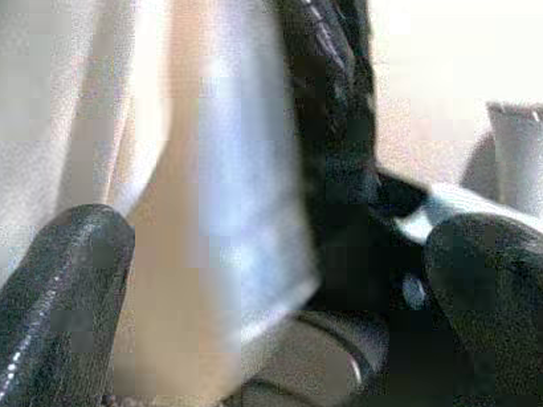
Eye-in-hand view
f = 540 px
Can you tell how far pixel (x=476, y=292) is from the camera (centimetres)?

9.0 centimetres

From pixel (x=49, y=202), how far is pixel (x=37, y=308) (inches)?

1.7 inches

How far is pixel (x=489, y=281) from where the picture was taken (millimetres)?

85 millimetres

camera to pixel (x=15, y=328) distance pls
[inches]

2.3 inches

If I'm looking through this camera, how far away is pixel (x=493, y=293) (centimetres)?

8.5 centimetres

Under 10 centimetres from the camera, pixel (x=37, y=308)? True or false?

true

